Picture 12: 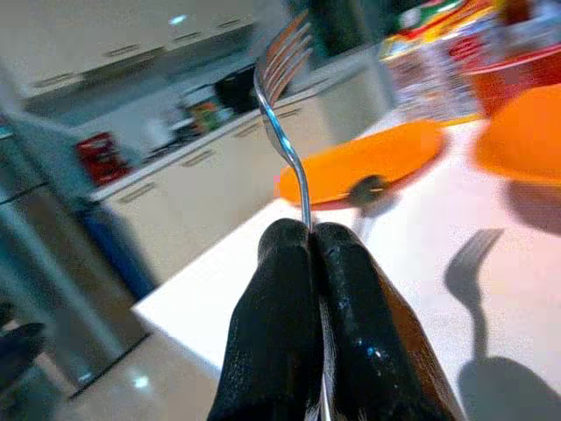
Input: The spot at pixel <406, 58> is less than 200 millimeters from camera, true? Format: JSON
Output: {"value": false}
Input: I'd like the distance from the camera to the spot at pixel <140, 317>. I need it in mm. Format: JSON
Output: {"value_mm": 368}
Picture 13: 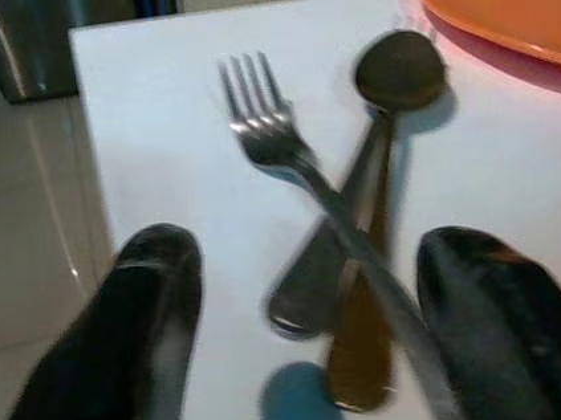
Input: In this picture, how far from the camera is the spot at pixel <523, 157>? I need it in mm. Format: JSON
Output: {"value_mm": 212}
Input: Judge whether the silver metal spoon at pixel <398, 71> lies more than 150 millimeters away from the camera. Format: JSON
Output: {"value": true}
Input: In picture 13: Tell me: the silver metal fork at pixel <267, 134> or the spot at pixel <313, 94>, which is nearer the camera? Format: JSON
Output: {"value": "silver metal fork at pixel <267, 134>"}
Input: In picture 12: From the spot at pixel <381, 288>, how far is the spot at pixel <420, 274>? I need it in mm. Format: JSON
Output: {"value_mm": 181}
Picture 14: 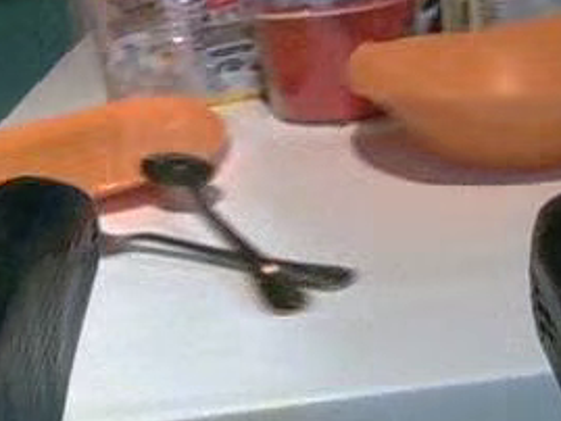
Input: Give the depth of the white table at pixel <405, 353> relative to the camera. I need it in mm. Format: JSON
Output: {"value_mm": 318}
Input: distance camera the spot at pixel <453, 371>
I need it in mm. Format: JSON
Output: {"value_mm": 304}
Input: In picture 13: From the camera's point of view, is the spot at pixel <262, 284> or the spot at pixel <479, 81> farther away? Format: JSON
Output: {"value": "spot at pixel <479, 81>"}
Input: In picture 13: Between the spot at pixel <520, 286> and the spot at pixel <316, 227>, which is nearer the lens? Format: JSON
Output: {"value": "spot at pixel <520, 286>"}
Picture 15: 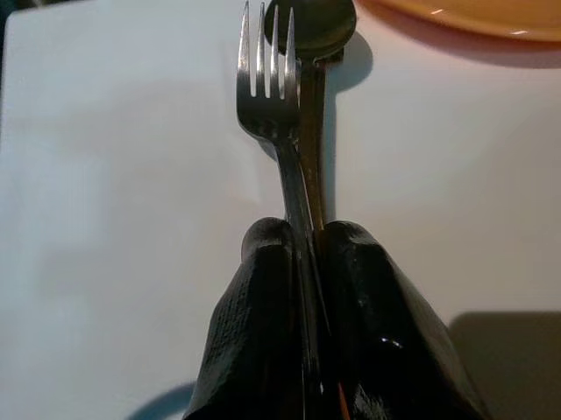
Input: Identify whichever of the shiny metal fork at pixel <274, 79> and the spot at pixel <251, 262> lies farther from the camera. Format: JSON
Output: {"value": "shiny metal fork at pixel <274, 79>"}
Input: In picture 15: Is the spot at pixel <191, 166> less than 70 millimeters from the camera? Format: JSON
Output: {"value": false}
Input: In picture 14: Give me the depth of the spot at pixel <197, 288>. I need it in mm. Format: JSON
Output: {"value_mm": 387}
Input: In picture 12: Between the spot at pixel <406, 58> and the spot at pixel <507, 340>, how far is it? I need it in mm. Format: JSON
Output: {"value_mm": 401}
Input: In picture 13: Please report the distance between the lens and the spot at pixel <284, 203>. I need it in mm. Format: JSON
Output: {"value_mm": 189}
